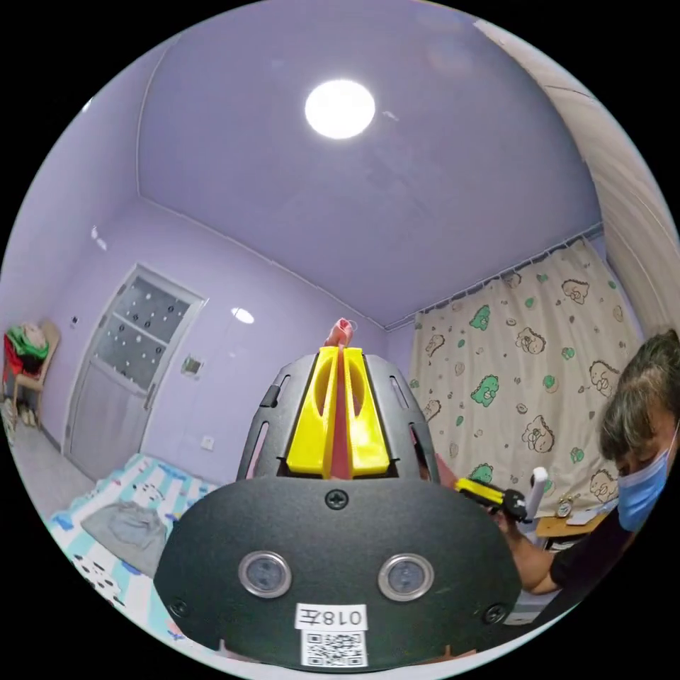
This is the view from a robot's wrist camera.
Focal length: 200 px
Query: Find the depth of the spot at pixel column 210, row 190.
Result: 1.36 meters.
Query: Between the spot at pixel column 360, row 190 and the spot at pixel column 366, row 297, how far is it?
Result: 1.30 meters.
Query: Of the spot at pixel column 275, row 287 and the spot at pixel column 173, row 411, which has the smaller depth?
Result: The spot at pixel column 173, row 411.
